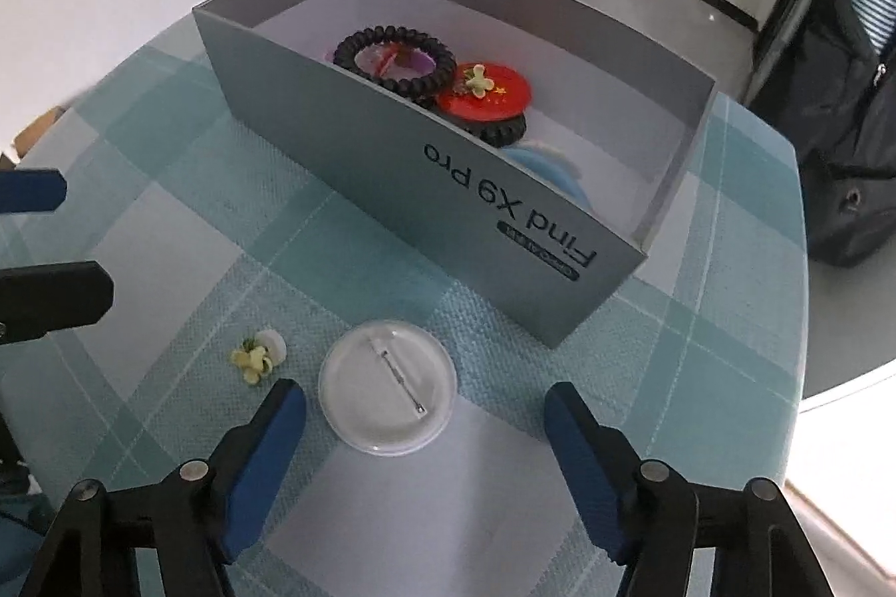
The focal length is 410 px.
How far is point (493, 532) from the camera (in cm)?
10.1
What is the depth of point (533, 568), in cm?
9.5
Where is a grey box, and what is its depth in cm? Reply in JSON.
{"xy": [483, 190], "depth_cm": 9.2}
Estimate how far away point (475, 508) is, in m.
0.105
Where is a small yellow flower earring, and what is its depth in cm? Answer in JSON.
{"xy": [257, 356], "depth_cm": 11.5}
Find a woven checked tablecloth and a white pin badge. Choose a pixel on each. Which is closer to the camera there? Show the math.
Woven checked tablecloth: pixel (183, 250), depth ~ 14.0 cm
White pin badge: pixel (388, 387), depth ~ 12.0 cm
Comparison: 12.0 < 14.0
Answer: white pin badge
